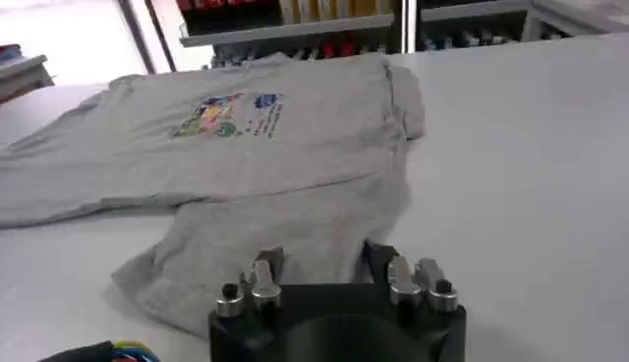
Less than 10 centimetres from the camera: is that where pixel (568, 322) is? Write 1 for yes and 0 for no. 0
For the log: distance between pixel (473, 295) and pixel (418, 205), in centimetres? approximately 8.6 centimetres
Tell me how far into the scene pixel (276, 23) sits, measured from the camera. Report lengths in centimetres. approximately 128.1 centimetres
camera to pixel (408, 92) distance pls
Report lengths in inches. approximately 17.4 inches
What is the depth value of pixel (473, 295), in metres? approximately 0.197 metres
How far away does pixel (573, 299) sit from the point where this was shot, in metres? approximately 0.188 metres
